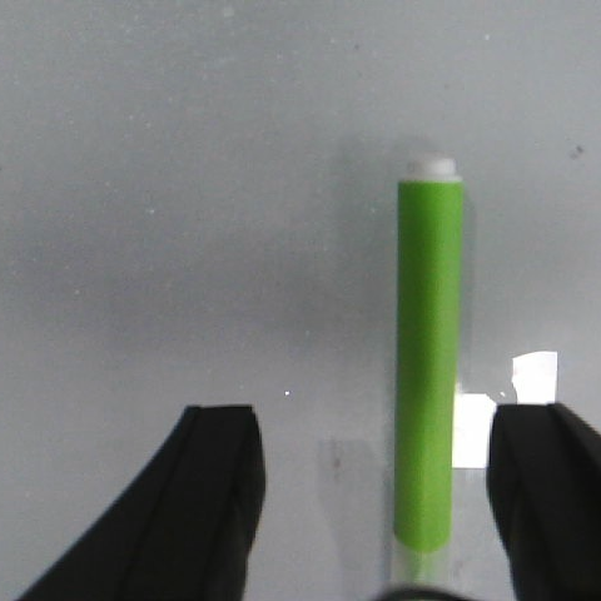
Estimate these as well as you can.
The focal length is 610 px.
length (the green marker): 11 cm
the green marker distance from lens: 15 cm
